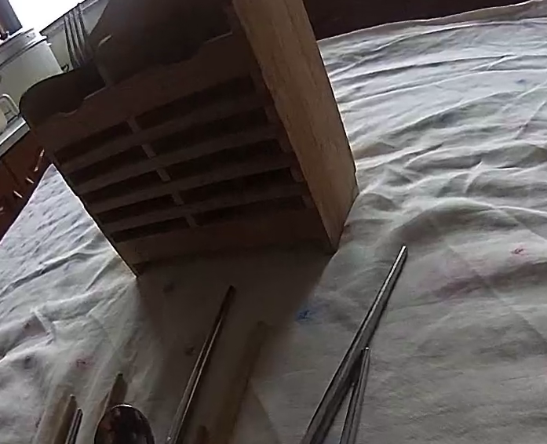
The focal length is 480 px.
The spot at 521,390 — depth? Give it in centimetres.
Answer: 13.6 cm or so.
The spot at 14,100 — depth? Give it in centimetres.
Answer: 163.7 cm or so.
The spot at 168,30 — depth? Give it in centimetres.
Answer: 24.7 cm or so.
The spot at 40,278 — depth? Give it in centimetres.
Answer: 37.4 cm or so.
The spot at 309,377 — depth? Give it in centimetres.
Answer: 17.9 cm or so.
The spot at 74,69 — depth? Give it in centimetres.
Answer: 27.0 cm or so.
